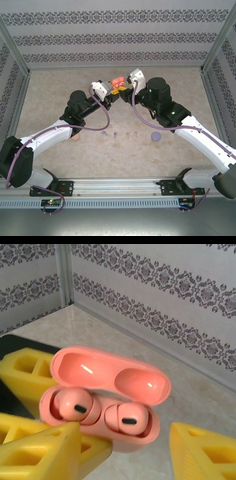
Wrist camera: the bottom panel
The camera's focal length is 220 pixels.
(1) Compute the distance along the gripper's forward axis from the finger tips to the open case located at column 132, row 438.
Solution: Estimated 0.3 inches.
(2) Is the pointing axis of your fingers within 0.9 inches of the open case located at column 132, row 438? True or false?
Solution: True
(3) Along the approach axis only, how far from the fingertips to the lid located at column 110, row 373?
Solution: 0.9 inches.
